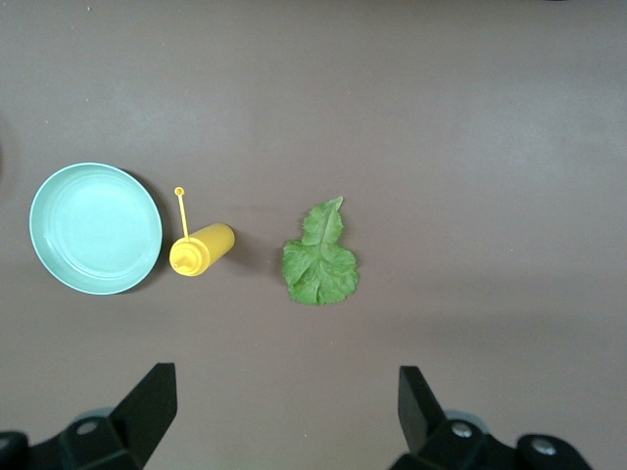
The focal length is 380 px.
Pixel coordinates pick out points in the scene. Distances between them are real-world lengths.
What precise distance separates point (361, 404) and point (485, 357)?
216 millimetres

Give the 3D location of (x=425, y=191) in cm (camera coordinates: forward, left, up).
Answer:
(57.0, -16.5, 6.8)

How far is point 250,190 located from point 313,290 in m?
0.181

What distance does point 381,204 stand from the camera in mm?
574

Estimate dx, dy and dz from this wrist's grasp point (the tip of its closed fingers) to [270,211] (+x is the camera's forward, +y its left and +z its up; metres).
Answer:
(0.414, 0.058, 0.097)

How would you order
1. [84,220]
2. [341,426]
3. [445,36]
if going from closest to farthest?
[445,36]
[84,220]
[341,426]

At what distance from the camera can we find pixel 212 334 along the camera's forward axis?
0.609 meters

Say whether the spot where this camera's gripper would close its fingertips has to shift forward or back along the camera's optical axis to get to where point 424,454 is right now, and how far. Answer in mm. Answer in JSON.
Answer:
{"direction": "back", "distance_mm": 71}

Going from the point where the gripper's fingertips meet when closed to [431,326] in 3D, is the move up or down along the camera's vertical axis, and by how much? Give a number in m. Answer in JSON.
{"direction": "down", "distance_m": 0.083}

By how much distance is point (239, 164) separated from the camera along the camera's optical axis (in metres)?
0.567

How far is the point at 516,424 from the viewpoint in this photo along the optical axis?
2.052 feet

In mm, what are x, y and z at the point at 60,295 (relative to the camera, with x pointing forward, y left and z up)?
(602, 410, -94)

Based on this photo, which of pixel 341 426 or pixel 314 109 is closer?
pixel 314 109

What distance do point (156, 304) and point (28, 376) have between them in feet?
0.841

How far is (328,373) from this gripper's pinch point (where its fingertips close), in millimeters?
482

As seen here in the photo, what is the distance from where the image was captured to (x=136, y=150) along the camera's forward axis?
566 mm

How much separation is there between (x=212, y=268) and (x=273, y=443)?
31.6 cm

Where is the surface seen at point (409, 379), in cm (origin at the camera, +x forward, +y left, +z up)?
(13.4, -3.3, -5.1)

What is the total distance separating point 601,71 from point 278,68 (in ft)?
1.520

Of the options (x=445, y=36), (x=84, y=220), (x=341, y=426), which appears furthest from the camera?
(x=341, y=426)

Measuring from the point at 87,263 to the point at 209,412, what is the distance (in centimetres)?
31.1

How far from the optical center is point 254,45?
0.540m

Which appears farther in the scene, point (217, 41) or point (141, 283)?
point (141, 283)

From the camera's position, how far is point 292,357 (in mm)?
613

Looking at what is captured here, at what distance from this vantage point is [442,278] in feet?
1.934

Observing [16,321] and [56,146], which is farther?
[16,321]

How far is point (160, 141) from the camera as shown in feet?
1.849
